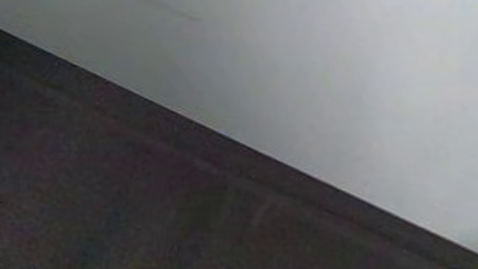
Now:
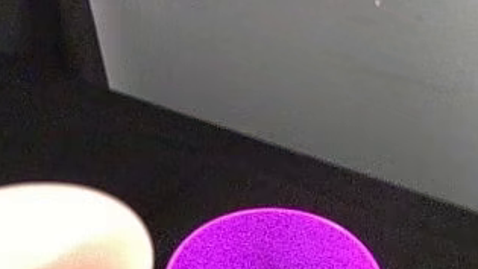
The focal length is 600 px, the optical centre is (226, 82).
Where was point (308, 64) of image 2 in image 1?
out of view
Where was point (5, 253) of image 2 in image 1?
out of view
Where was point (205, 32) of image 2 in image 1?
out of view
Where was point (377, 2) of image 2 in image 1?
out of view
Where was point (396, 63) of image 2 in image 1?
out of view
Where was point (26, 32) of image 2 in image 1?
out of view
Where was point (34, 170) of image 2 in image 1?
out of view
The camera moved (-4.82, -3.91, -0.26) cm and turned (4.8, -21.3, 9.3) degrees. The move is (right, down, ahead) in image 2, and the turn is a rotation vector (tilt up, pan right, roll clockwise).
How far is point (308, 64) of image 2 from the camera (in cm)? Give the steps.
In image 1: out of view, so can't triangulate
Estimated depth ≈ 82.0 cm
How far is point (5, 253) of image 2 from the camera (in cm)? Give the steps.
In image 1: out of view, so can't triangulate
Estimated depth ≈ 32.0 cm
